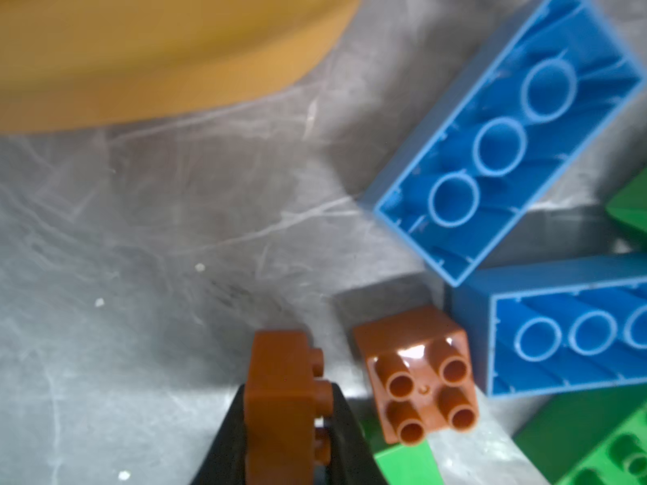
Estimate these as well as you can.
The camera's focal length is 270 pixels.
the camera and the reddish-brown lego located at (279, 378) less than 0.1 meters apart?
yes
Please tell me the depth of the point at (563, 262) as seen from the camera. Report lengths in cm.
about 10.2 centimeters
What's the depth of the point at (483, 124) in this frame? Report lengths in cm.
about 7.6 centimeters
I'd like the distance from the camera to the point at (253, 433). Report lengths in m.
about 0.071 meters
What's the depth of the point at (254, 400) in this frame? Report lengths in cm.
about 7.0 centimeters
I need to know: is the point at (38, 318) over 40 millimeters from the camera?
yes
